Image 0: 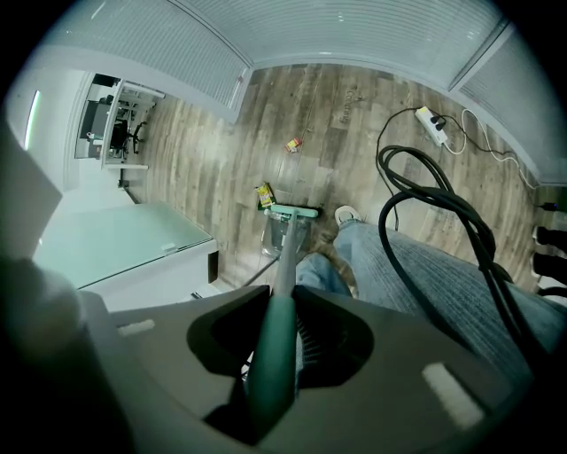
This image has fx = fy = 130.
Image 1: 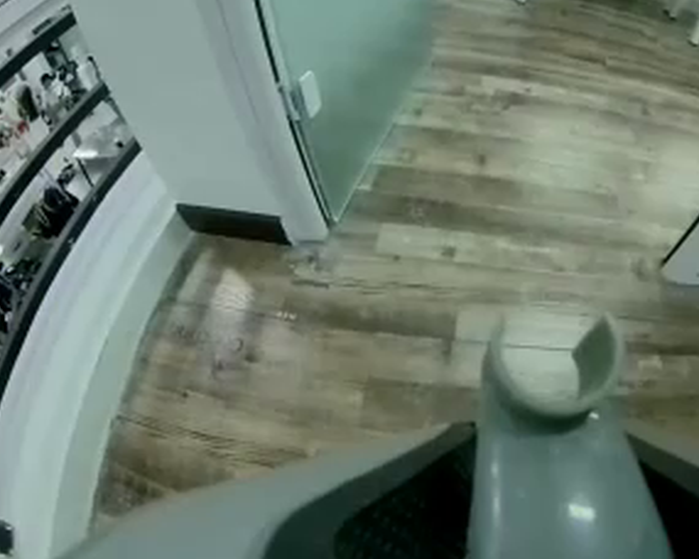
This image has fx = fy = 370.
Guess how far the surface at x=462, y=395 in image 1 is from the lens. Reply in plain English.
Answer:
73.7 cm from the camera.
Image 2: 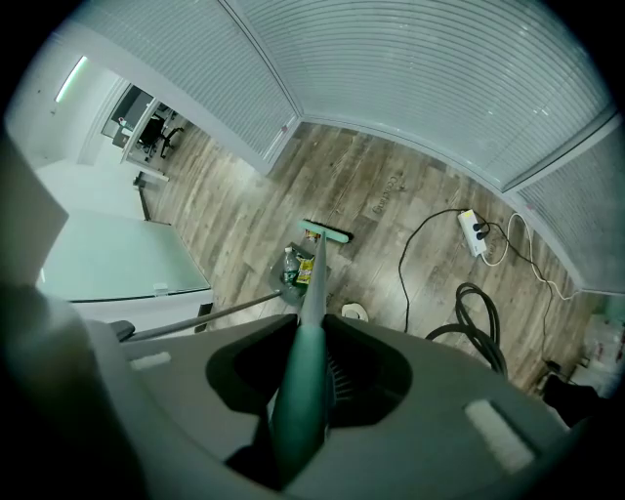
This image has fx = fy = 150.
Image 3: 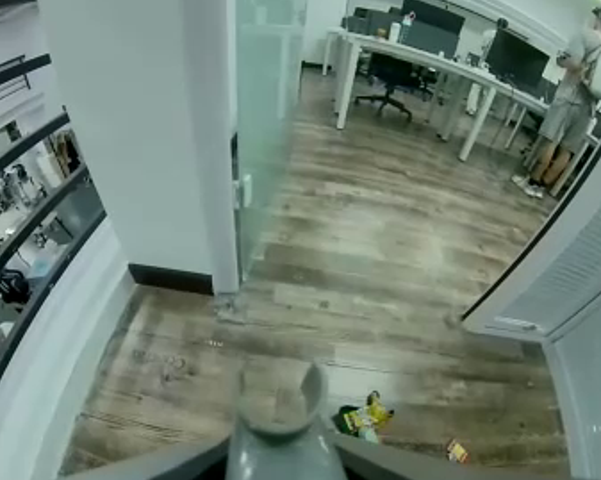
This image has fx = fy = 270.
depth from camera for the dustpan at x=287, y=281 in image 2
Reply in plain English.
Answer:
Roughly 77.0 cm from the viewpoint.
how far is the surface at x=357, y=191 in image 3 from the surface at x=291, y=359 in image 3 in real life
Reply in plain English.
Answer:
I'd say 114.1 cm.
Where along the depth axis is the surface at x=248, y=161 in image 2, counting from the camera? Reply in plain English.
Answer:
It's about 75.4 cm away.
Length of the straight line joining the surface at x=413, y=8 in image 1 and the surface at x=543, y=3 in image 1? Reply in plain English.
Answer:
roughly 141.3 cm
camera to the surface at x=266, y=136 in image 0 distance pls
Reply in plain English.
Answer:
About 74.2 cm from the camera.
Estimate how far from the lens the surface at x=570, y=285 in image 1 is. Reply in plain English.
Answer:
The depth is 79.5 cm.
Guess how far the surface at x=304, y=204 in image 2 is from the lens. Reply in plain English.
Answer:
79.6 cm or so.
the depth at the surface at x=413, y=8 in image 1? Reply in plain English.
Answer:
It's roughly 108.7 cm from the lens.
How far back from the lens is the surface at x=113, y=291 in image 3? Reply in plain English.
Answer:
About 77.4 cm from the camera.
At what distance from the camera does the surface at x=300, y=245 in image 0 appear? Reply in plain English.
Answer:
Roughly 77.8 cm.
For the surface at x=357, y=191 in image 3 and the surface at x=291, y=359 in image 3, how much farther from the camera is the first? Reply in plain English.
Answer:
85.3 cm, approximately.
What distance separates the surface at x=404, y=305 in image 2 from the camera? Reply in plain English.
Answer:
58.6 cm from the camera.
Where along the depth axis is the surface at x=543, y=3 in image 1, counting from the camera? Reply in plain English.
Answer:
About 174.4 cm.
